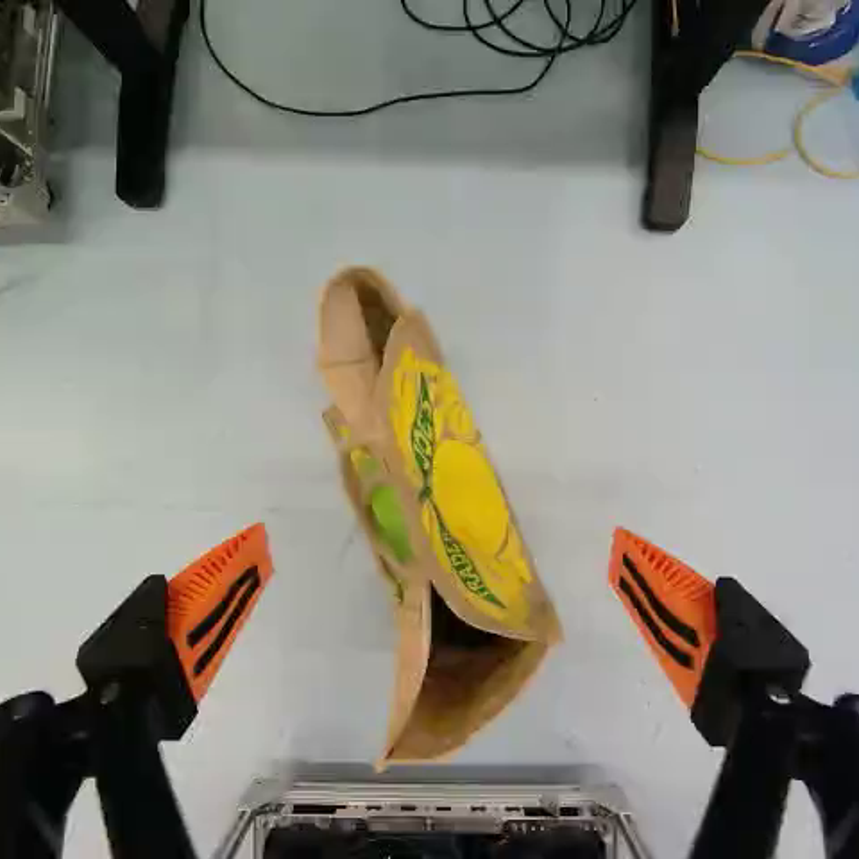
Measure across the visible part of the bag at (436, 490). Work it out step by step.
True span ≈ 40.8 cm
Edge pixels: (407, 306), (475, 730)
Span in pixels = √((475 - 407)² + (730 - 306)²) = 429 px
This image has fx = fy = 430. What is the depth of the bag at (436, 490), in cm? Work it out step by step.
Depth = focal length × true span / span in pixels = 430 × 40.8 / 429 = 40.9 cm
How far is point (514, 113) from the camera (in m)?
0.736
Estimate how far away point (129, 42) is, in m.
0.619
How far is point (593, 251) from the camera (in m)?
0.726
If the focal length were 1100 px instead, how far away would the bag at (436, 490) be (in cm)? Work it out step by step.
Depth = focal length × true span / span in pixels = 1100 × 40.8 / 429 = 104.6 cm
